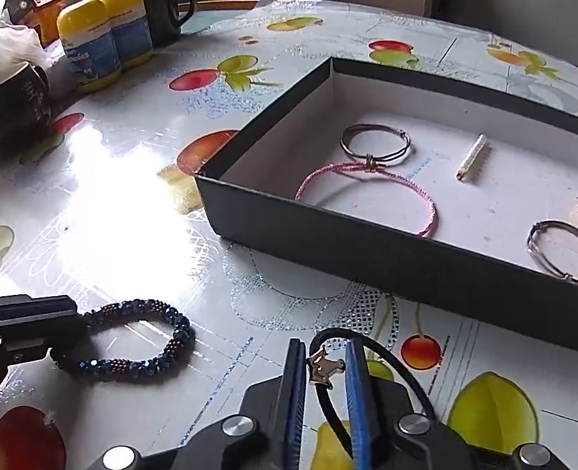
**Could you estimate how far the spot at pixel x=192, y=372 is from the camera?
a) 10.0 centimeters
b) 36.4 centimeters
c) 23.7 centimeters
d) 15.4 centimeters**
d

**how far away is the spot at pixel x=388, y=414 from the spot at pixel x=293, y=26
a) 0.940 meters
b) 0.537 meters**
b

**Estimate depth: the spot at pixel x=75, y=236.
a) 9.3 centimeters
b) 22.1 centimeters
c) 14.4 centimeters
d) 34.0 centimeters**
b

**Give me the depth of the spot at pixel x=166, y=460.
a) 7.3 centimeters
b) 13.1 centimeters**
a

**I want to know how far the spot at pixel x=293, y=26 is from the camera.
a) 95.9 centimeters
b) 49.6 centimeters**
b

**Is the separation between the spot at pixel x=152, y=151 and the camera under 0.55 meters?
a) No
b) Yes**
b

